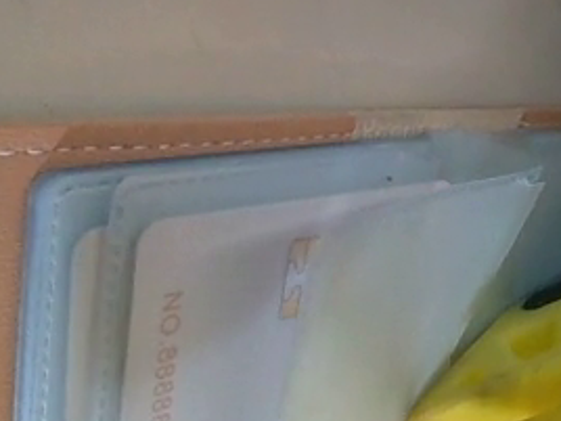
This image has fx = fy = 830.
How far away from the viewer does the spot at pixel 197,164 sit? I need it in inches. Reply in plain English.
That's 4.0 inches.
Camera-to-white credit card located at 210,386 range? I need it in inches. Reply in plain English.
I'd say 4.5 inches.
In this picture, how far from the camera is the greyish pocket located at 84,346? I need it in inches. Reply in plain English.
I'd say 3.9 inches.
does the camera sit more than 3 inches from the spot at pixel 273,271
Yes.
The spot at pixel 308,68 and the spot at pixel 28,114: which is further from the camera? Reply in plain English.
Looks like the spot at pixel 308,68.
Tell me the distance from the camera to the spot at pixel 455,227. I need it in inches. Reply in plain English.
5.4 inches from the camera.
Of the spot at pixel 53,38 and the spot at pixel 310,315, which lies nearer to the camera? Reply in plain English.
The spot at pixel 53,38 is closest.
